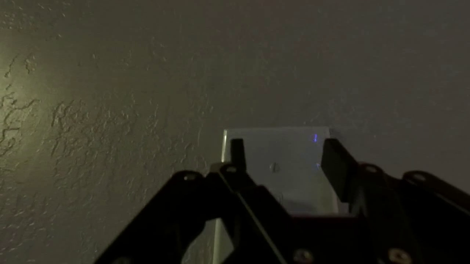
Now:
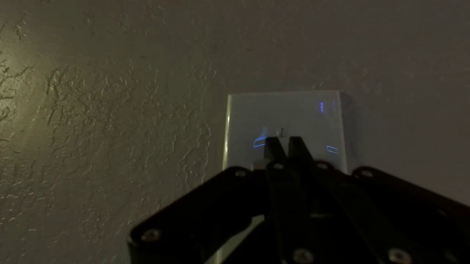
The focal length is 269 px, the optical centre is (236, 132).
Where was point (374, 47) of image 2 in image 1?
[360, 86]
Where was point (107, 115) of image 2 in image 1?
[109, 147]
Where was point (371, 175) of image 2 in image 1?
on the gripper
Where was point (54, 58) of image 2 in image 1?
[60, 92]
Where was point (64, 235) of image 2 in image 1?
out of view
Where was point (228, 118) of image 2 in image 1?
[224, 152]
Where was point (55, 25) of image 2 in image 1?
[63, 60]
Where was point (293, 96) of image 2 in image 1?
[285, 131]
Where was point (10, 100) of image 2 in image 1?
[16, 131]
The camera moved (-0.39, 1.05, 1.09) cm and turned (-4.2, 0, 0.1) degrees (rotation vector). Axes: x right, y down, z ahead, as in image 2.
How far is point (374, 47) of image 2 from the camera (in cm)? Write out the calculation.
Match in image 1: (360, 86)
Lens distortion: small
With the camera's turn undone = (360, 86) rotated by (4.2, 0, -0.1) degrees = (362, 65)
Disparity in y = 65 - 47 = 18 px
Pixels from centre = 65 - 132 = -67 px
Depth = (focal length * move down - pixels from centre * move ahead) / disparity = (269 * 1.05 - (-67) * 1.09) / 18 = (282.45 - (-73.03)) / 18 = 355.48 / 18 = 19.7 cm
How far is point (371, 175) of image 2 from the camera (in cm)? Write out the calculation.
Match in image 1: it moves with the camera, so can't triangulate
Depth: about 11.8 cm
